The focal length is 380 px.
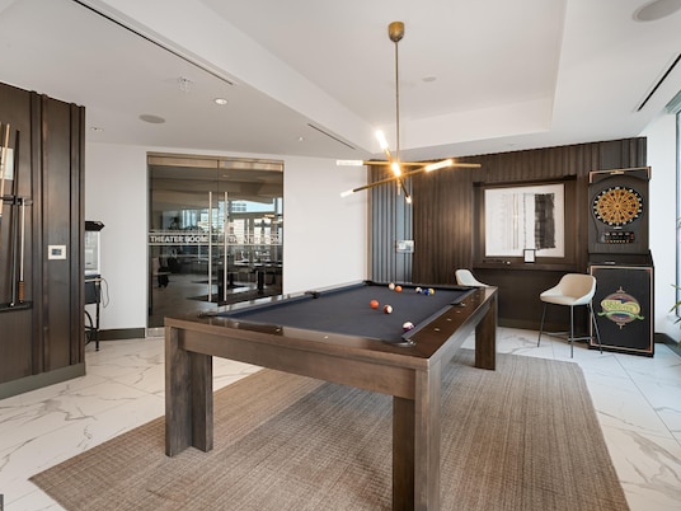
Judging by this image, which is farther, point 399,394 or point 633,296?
point 633,296

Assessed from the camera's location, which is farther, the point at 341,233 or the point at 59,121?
the point at 341,233

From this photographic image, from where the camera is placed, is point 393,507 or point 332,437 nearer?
point 393,507

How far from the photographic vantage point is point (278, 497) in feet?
6.10

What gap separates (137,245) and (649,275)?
6.27 meters

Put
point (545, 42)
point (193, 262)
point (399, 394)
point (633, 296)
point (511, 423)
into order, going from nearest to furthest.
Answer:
1. point (399, 394)
2. point (511, 423)
3. point (545, 42)
4. point (633, 296)
5. point (193, 262)

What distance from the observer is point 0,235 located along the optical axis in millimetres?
2986

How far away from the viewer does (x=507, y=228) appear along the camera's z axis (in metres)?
5.65

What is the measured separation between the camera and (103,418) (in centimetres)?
265

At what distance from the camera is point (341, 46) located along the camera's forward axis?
3252mm

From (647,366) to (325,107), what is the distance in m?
4.37

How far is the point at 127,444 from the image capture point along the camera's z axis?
2.31 m

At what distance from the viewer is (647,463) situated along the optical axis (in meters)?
2.24

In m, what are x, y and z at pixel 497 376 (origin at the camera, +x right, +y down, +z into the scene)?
(1.47, 1.14, 3.60)

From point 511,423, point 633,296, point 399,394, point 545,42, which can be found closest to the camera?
point 399,394

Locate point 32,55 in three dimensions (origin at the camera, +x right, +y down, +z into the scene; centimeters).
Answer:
(-219, -142, 257)

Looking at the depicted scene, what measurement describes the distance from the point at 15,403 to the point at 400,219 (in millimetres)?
5019

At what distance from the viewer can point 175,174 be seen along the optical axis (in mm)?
5242

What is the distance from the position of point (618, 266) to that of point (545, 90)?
2205 millimetres

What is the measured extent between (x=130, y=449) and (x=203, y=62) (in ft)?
8.71

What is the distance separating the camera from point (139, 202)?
4975 millimetres

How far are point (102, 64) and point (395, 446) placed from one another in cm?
321

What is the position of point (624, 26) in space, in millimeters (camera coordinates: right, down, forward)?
(1791, -1451, 2407)
